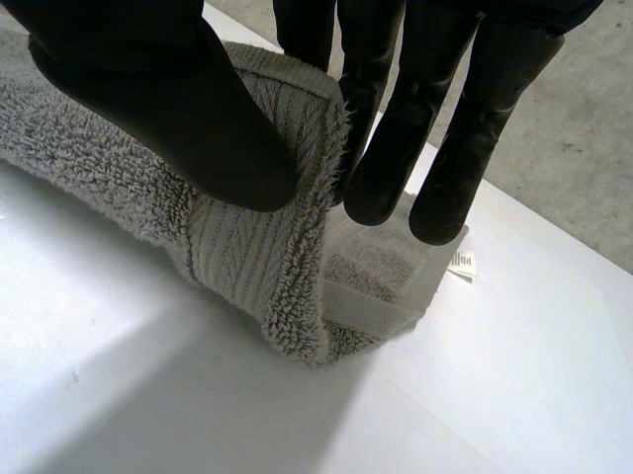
What depth would a depth sensor at the camera report for point (586,252) (inches)? Its depth is about 22.8 inches.
how far between point (255,43) and point (605,118)
Give it in inches. About 22.8 inches apart.
I want to know how far point (255,43) is from the camera. Give it in inches. Looks like 27.9 inches.
What is the depth value of point (616,51) (inches)? Roughly 20.9 inches.
How much distance separates the camera from point (575,149) (inches)? About 23.1 inches.
